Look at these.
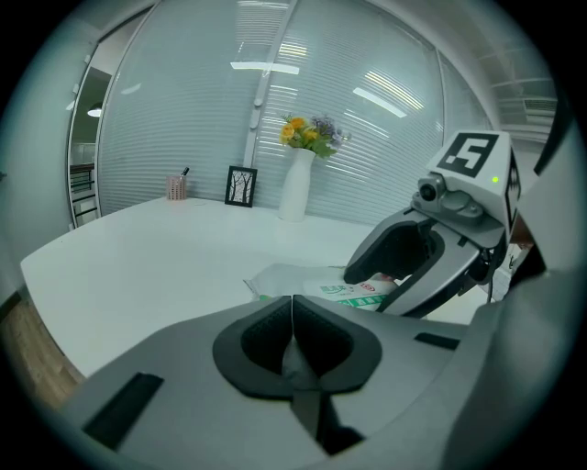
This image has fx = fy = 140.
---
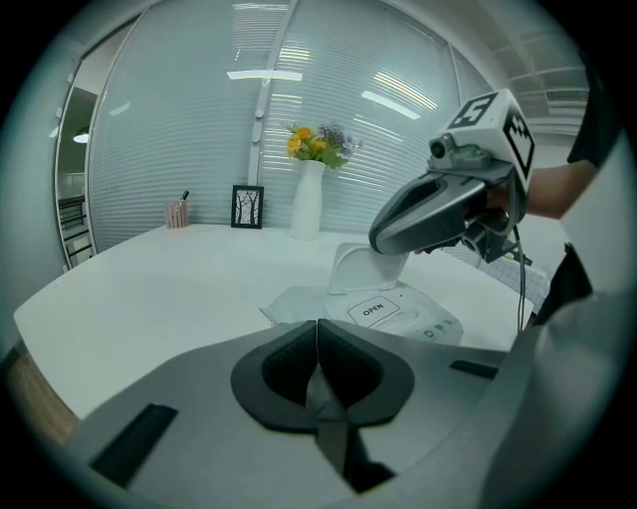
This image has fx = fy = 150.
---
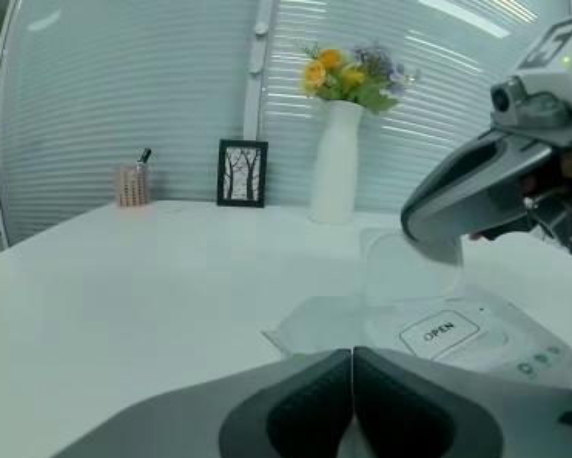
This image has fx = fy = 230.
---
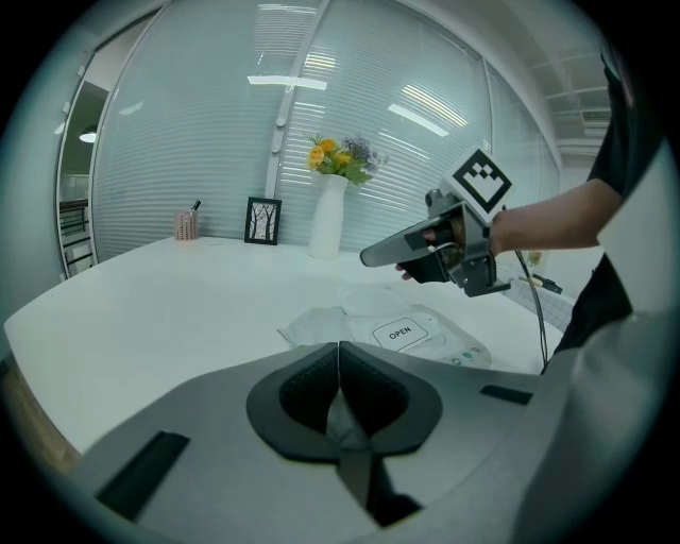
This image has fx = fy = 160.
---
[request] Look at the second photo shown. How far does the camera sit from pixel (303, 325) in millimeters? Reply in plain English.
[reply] Pixel (303, 325) sits about 95 millimeters away.
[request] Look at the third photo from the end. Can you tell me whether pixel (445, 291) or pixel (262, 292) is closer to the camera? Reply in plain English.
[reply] Pixel (262, 292) is closer.
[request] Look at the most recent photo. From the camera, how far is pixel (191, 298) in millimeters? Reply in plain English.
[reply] Pixel (191, 298) sits about 175 millimeters away.
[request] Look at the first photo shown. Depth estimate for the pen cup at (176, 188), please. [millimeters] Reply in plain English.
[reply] The pen cup at (176, 188) sits about 434 millimeters away.
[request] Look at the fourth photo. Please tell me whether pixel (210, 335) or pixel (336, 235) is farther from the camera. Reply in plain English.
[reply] I'd go with pixel (336, 235).
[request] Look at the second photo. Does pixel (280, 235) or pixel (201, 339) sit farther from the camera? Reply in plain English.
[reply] Pixel (280, 235) is the farther one.
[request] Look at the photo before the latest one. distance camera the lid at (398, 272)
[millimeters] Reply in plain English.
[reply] Close to 146 millimeters.
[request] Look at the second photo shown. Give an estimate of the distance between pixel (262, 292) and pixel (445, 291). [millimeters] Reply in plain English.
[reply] About 356 millimeters apart.
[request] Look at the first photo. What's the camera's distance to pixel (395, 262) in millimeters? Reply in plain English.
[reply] Pixel (395, 262) sits about 141 millimeters away.
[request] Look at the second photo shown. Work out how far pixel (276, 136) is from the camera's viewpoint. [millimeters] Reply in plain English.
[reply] Approximately 475 millimeters.
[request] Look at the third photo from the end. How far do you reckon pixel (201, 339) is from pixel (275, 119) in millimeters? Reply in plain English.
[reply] Estimated: 679 millimeters.
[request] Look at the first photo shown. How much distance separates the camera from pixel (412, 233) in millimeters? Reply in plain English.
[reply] The depth is 118 millimeters.
